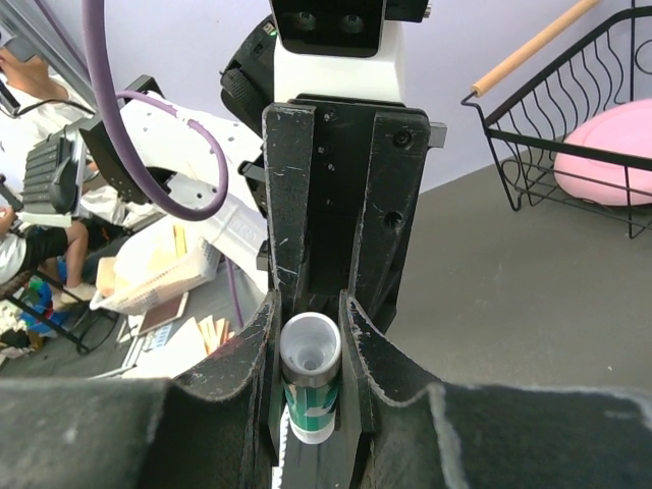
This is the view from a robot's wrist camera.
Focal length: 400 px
[request] Work out how far the spot at pixel (2, 228) is from the camera's viewpoint.
A: 122.2 centimeters
B: 66.5 centimeters
C: 224.6 centimeters
[reply] C
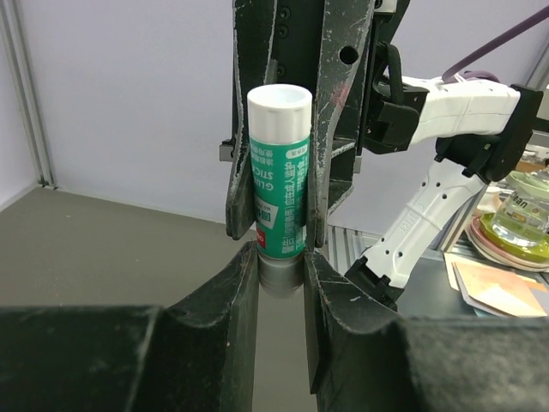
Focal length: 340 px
[request] Work out how far the spot at pixel (339, 20) is from the camera's viewpoint.
A: 13.8 centimeters
B: 4.6 centimeters
C: 8.0 centimeters
D: 2.7 centimeters
[reply] A
